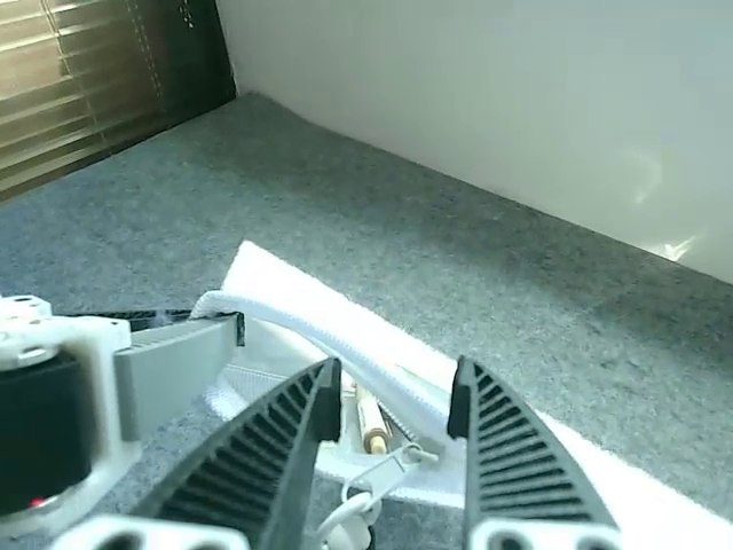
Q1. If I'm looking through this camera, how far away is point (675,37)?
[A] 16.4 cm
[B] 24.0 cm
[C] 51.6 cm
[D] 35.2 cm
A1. [D]

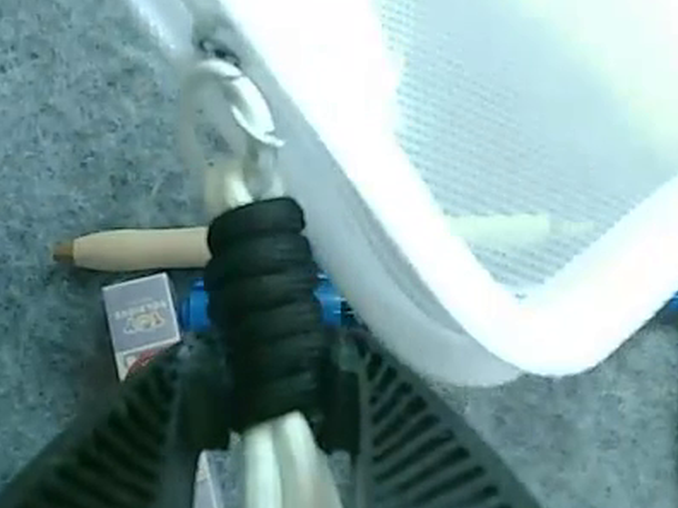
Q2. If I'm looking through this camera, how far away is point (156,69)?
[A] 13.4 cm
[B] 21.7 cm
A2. [B]

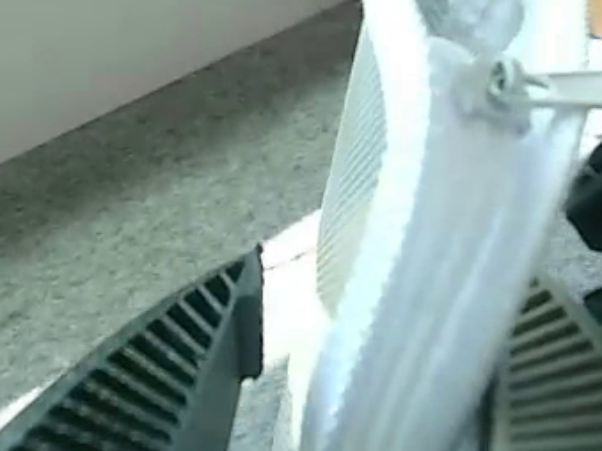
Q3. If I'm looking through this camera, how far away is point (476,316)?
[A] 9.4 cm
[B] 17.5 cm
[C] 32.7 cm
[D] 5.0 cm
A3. [A]

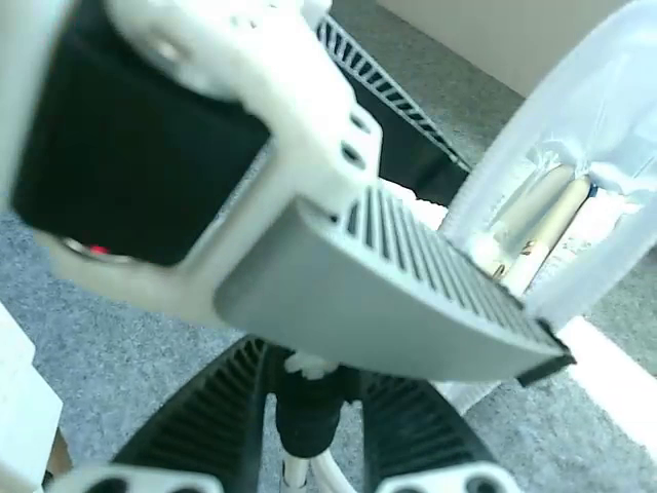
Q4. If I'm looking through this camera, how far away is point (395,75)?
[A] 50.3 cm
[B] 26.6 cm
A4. [A]

